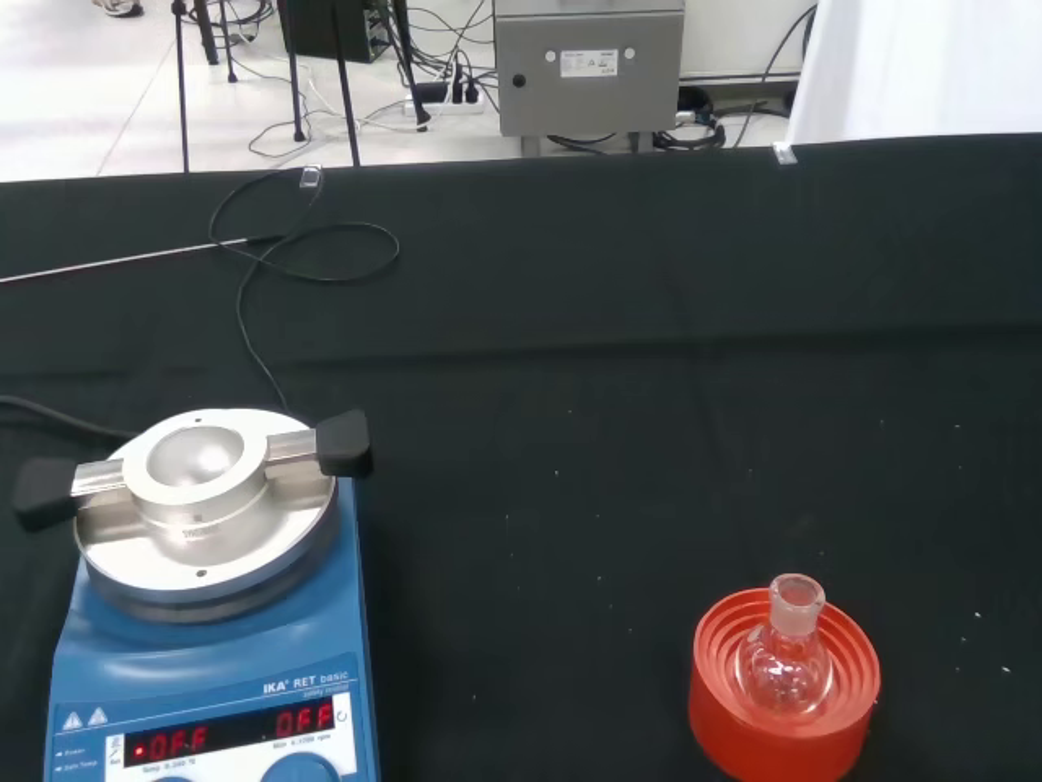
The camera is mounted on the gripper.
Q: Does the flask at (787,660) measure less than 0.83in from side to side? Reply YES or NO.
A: NO
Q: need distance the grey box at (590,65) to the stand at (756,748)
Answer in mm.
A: 2051mm
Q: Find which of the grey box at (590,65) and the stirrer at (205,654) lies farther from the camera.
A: the grey box
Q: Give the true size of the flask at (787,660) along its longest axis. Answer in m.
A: 0.073m
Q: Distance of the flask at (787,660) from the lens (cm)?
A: 50.9cm
